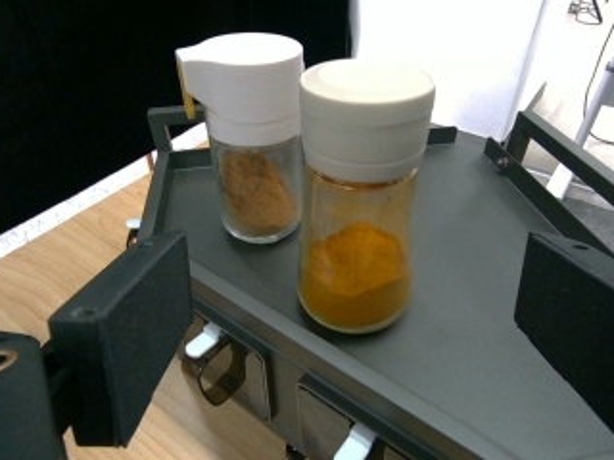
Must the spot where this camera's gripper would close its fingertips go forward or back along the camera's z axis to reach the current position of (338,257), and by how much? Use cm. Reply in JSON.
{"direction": "forward", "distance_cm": 8.4}

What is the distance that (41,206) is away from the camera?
1.179m

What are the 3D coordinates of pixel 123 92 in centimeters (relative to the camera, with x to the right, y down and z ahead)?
(-55.1, -41.4, 126.8)

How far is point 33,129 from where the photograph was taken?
43.05 inches

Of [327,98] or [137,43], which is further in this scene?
[137,43]

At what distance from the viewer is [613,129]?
6.499 ft

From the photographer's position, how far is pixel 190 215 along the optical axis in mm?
307

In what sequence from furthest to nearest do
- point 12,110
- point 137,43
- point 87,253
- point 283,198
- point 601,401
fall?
point 137,43, point 12,110, point 87,253, point 283,198, point 601,401

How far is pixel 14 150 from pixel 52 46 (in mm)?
280

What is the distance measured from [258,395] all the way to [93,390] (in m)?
0.192

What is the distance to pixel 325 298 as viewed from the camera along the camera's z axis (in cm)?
21.2

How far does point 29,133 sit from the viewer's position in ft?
3.570

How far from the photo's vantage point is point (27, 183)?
44.39 inches

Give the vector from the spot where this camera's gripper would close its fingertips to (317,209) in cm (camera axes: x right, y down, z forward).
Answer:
(-0.7, -1.6, 7.5)

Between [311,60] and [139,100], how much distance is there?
22.64 inches

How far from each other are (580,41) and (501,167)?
3.450m

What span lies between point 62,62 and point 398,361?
1223 millimetres

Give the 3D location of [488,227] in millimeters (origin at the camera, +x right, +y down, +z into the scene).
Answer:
(128, -2, 291)

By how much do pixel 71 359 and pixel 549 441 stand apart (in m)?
0.198

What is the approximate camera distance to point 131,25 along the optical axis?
121.1 centimetres

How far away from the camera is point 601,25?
3183 millimetres

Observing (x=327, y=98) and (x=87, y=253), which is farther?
(x=87, y=253)

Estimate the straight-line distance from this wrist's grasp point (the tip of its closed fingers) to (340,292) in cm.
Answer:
9.7

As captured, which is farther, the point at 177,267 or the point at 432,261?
the point at 432,261

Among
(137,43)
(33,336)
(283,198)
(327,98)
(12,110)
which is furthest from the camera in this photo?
(137,43)

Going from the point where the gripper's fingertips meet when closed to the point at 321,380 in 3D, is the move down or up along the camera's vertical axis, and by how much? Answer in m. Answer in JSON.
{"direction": "down", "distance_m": 0.063}

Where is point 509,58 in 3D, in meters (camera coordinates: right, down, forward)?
(0.816, -0.692, 1.651)
